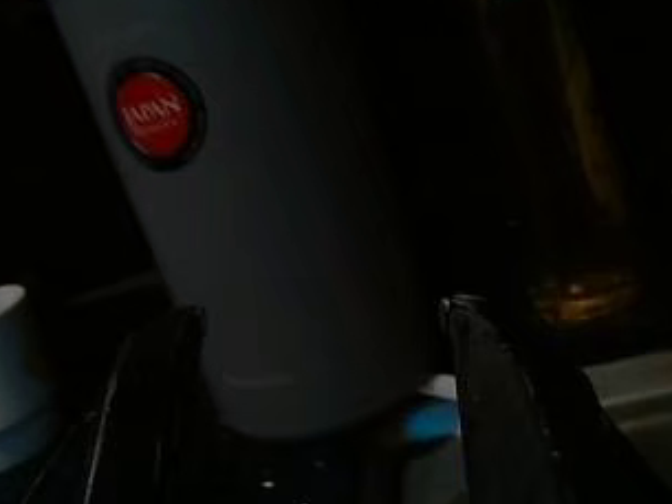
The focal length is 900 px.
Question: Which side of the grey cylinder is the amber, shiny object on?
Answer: The right side

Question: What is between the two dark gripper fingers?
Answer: A grey cylindrical container

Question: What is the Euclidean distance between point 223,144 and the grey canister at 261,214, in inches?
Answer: 1.3

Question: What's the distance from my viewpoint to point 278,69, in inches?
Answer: 14.2

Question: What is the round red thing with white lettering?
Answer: A sticker or badge

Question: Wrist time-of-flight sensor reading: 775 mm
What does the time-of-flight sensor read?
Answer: 775 mm

